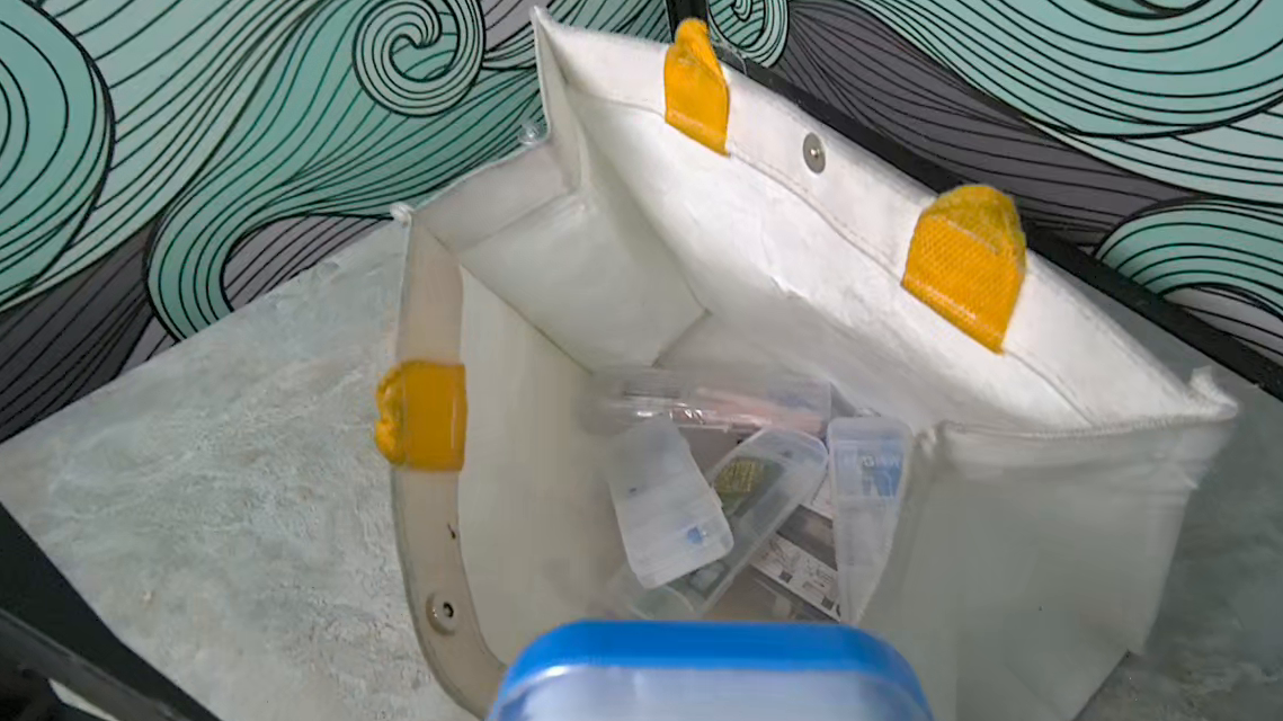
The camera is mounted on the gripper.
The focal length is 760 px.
narrower than 8.9 cm, the yellow handle at column 960, row 266?
yes
Along the viewing direction, how far away is the bag? I need it in centimeters.
33.6 cm
Tell me the distance from the viewpoint to the yellow handle at column 960, row 266. I need it in centimeters.
23.2 cm
